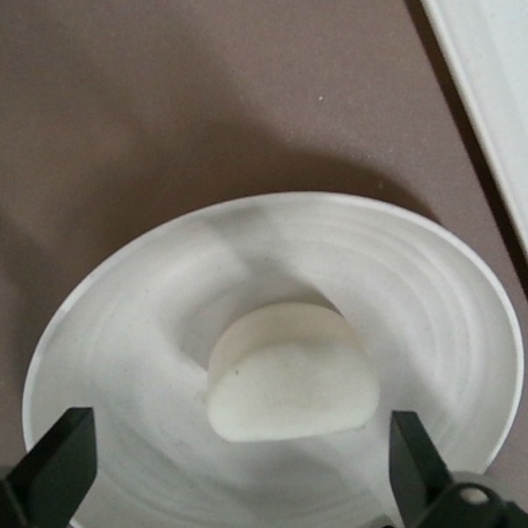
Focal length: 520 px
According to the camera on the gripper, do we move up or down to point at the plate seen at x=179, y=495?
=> Down
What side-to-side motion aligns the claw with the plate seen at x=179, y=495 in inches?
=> Left by 1.3 inches
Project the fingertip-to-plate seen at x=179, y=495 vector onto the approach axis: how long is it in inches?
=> About 2.9 inches
